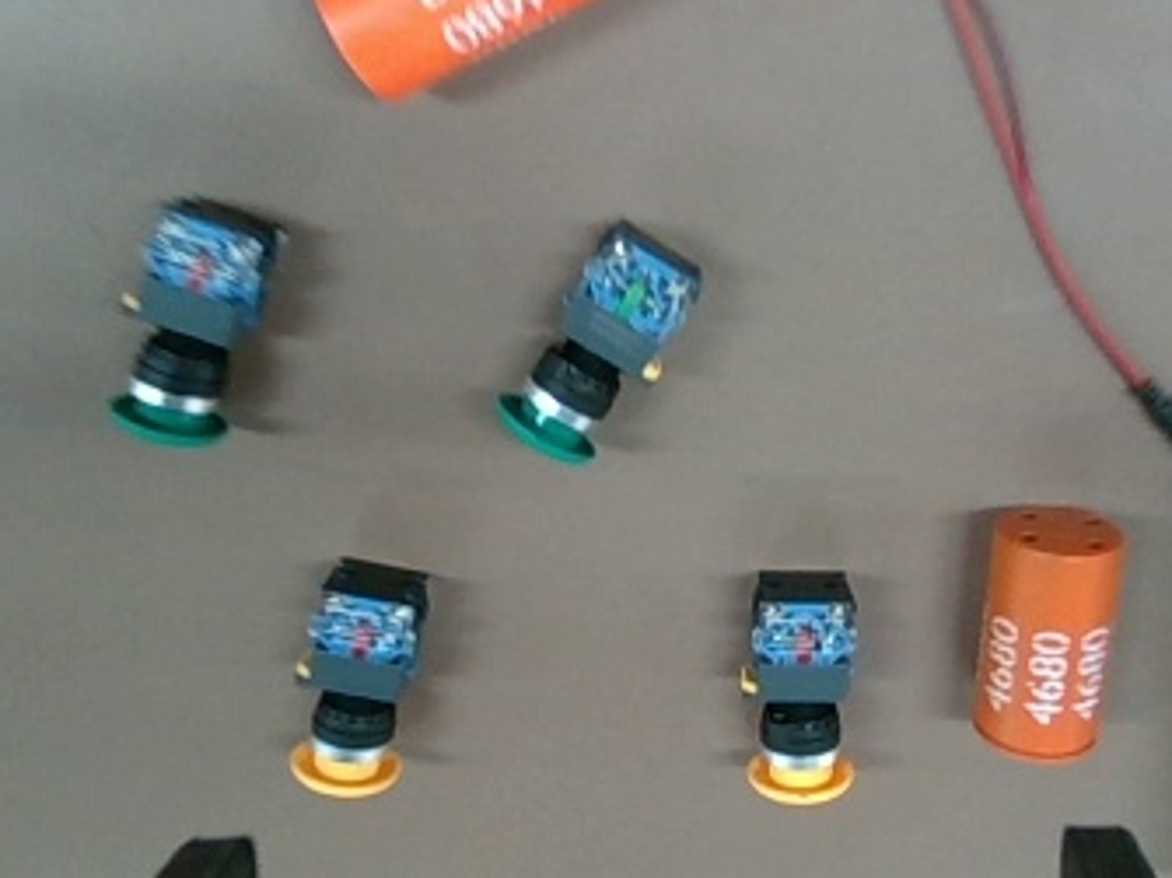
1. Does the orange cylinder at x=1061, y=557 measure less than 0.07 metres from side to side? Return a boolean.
true
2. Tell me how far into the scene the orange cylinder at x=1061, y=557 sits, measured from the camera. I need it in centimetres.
It's 45.2 centimetres away.
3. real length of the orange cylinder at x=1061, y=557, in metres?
Around 0.086 metres long.
